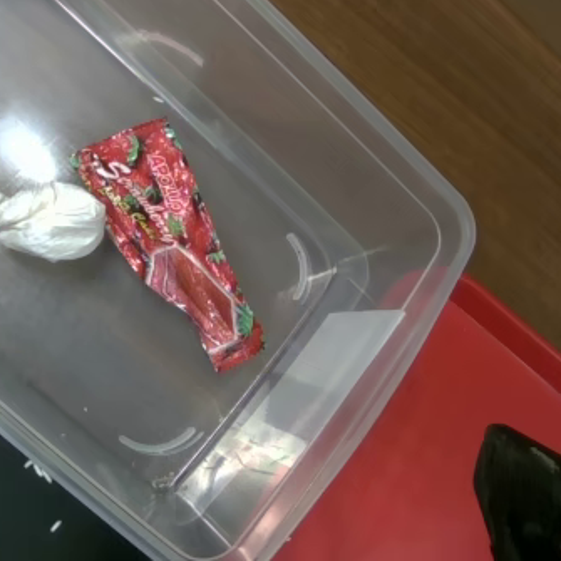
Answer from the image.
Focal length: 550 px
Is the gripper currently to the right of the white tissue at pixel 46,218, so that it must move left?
yes
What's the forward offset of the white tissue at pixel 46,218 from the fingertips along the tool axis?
15.8 cm
